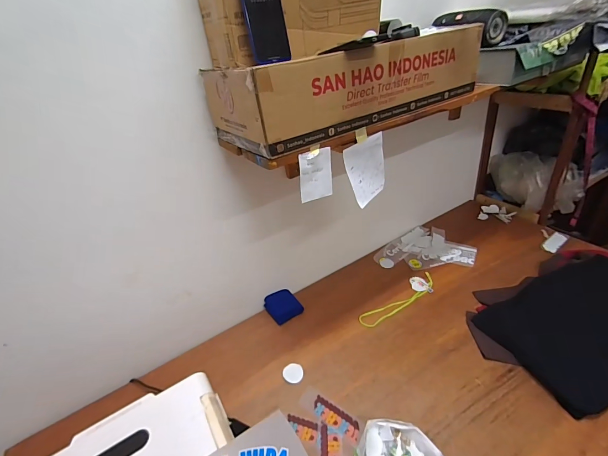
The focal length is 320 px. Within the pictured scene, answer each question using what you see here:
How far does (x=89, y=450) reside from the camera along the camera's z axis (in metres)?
0.655

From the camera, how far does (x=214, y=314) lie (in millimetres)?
1102

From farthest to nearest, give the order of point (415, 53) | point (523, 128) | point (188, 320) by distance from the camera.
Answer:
point (523, 128)
point (188, 320)
point (415, 53)

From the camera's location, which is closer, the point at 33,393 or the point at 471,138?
the point at 33,393

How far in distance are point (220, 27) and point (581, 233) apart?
7.896 ft

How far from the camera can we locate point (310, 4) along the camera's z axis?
0.638m

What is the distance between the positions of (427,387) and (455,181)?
1077 mm

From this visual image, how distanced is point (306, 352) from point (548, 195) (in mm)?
1219

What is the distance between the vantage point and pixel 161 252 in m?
0.967

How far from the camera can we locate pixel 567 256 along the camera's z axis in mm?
1151

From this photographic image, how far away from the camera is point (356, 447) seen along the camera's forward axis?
76.8 cm

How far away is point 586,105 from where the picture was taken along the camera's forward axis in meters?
1.154

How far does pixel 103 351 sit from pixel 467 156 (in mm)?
1678

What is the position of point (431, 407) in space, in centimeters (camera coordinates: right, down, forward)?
(33.3, 46.7, 82.8)

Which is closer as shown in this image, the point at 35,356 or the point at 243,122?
the point at 243,122

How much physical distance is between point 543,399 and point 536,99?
45.12 inches

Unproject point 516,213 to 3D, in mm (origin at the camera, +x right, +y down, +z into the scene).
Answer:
(985, -65, 1472)

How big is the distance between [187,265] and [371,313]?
634 mm

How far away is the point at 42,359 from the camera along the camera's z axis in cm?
83.2

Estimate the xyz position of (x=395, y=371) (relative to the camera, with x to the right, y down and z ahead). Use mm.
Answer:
(265, 415, 920)

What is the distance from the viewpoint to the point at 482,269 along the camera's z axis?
3.984ft

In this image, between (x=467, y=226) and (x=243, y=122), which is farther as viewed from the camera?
(x=467, y=226)

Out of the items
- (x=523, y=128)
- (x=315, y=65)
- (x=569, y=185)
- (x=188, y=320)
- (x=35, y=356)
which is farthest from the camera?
(x=523, y=128)
